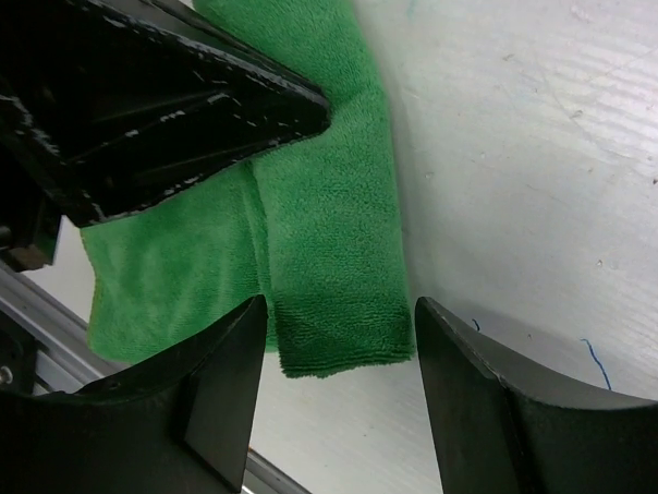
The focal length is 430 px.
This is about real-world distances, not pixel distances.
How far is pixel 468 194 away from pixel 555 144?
0.033 metres

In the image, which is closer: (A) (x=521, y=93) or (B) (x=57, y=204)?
(B) (x=57, y=204)

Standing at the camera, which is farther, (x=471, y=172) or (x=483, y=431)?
(x=471, y=172)

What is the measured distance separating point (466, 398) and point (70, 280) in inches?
11.10

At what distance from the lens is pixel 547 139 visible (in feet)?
0.472

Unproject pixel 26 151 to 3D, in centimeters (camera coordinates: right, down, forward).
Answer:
(-7.4, -2.4, 10.8)

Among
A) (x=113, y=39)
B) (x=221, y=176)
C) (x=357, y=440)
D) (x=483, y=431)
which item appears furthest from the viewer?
(x=357, y=440)

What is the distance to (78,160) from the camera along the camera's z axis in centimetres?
11.6

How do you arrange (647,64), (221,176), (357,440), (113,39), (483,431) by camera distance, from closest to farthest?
(483,431), (113,39), (647,64), (221,176), (357,440)

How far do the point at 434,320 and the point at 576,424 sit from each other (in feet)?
0.242

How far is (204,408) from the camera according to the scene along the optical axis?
0.084m

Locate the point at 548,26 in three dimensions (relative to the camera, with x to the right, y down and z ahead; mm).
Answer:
(72, -72, 138)

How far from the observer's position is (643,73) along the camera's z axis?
5.06 inches

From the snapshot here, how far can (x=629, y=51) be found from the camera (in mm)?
129

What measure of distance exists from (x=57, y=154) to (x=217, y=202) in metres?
0.082

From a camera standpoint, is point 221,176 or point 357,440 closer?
point 221,176

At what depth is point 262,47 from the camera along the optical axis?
0.471 ft

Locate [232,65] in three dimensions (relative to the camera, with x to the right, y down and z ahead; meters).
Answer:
(-0.027, -0.050, 0.121)

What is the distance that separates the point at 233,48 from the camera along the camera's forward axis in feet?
0.410

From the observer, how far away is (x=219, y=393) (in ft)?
0.308

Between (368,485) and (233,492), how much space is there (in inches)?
4.76

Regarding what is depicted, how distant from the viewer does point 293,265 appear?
14.9 cm

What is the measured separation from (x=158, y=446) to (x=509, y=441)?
5.4 centimetres
